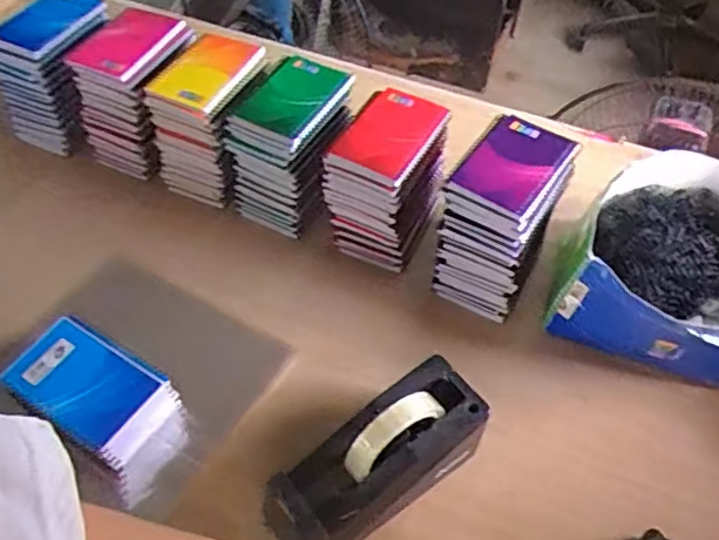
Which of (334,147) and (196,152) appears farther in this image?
(196,152)

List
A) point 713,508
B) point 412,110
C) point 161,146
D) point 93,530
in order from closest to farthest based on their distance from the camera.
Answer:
point 93,530 < point 713,508 < point 412,110 < point 161,146

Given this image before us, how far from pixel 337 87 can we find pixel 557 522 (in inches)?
21.00

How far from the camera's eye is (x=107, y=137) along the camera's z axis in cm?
88.6

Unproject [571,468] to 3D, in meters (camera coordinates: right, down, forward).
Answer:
(0.212, 0.199, 0.661)

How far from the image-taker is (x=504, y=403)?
703 millimetres

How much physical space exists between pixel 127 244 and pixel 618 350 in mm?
601

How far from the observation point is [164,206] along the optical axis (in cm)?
89.7

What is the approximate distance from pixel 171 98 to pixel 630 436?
624 millimetres

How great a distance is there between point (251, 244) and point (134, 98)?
0.23 m

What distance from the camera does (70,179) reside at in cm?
91.7

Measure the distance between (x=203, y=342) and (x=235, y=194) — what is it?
216 mm

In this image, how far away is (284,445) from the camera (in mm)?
661

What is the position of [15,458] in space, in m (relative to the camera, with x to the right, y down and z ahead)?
(-0.145, 0.080, 0.280)

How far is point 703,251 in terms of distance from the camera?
0.70m

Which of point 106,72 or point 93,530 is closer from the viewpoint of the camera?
point 93,530

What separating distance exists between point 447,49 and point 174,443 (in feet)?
8.00

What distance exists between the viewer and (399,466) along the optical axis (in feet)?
1.86

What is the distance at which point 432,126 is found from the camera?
2.415ft

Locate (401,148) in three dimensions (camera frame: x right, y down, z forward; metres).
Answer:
(0.046, -0.132, 0.720)

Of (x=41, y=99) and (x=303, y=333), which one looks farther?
(x=41, y=99)

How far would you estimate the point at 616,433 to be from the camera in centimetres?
68.2

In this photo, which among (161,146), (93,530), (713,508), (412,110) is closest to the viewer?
(93,530)
